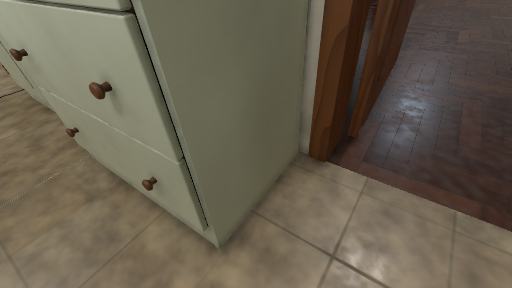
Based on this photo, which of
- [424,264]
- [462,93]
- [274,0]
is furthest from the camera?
[462,93]

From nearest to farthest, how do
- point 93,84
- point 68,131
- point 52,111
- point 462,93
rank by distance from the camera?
point 93,84 → point 68,131 → point 462,93 → point 52,111

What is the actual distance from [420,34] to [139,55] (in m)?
2.332

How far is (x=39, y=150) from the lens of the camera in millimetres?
1053

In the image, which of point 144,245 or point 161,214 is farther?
point 161,214

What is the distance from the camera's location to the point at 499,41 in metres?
1.718

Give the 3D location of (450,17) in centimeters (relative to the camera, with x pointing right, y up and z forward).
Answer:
(184.0, 119.6, 226.1)

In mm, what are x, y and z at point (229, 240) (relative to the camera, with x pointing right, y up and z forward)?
(-75, -273, 677)

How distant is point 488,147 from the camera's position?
2.954ft

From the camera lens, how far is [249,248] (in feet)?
2.152

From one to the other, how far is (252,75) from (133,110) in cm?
24.3

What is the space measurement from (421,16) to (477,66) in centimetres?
124.7

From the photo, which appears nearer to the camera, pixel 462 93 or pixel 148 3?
pixel 148 3

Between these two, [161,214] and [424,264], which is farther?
[161,214]

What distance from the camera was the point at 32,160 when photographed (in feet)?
3.289

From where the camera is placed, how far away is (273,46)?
1.776ft

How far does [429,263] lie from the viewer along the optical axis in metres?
0.599

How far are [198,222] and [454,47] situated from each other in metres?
2.083

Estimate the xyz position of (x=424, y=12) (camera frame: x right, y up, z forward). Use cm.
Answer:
(173.2, 135.2, 245.7)

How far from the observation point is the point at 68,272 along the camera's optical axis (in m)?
0.635

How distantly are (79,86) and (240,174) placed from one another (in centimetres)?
40.8

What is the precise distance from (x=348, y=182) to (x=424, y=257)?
0.282 m

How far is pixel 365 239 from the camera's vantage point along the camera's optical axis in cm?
65.6
